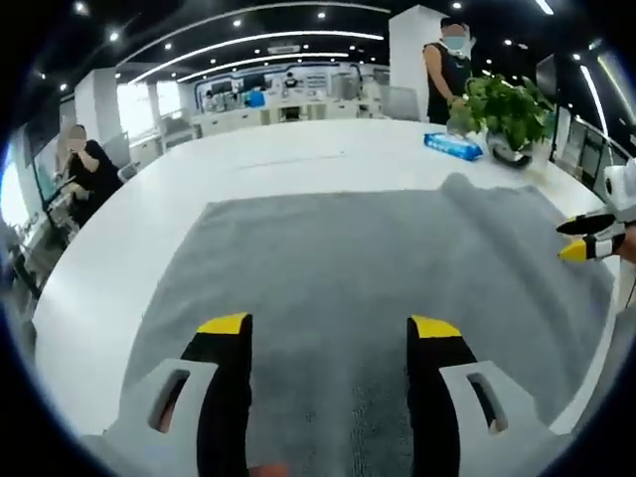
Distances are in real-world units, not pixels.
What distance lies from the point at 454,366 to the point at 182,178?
0.525m

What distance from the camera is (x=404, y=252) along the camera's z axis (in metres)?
0.188

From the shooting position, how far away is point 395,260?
18.1 centimetres

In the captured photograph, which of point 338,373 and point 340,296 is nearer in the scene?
point 338,373

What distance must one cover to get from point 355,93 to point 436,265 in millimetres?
3449

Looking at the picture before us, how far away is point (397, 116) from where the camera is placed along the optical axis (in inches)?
75.08

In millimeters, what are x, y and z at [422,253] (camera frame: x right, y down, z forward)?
(92, 22, 185)

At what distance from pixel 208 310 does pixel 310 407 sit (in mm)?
106

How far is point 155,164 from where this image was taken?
22.04 inches

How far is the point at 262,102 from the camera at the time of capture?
8.203 feet

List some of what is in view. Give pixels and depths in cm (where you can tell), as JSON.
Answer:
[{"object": "blue packet", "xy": [452, 146], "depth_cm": 46.5}, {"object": "grey towel", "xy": [368, 259], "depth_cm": 18.3}, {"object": "person", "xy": [89, 164]}, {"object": "white table", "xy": [298, 159], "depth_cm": 41.0}, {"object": "potted plant", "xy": [507, 109]}]

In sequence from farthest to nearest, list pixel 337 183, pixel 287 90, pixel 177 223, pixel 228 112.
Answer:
pixel 287 90, pixel 228 112, pixel 337 183, pixel 177 223

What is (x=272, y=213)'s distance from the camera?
0.249 m

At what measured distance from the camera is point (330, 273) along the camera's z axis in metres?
0.172

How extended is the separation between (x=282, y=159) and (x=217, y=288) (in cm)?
32.5

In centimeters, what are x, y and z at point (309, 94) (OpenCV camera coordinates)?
(-24.5, -204.8, 271.2)

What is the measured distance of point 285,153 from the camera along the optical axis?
0.449m

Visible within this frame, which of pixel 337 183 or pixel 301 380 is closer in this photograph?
pixel 301 380
